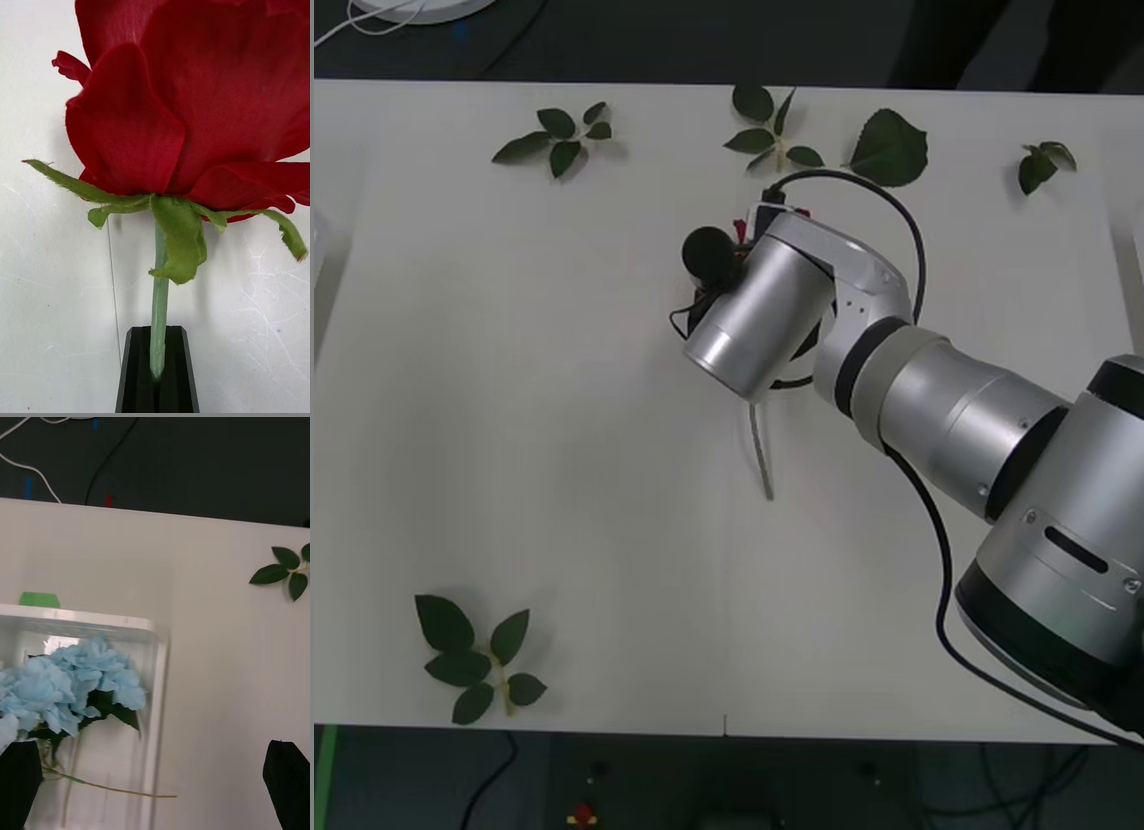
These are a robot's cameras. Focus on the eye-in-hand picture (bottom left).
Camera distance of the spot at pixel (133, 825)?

39.1cm

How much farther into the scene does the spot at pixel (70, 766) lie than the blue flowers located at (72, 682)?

6.0cm

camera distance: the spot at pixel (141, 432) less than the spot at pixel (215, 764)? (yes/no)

No

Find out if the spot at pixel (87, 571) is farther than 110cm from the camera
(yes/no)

No

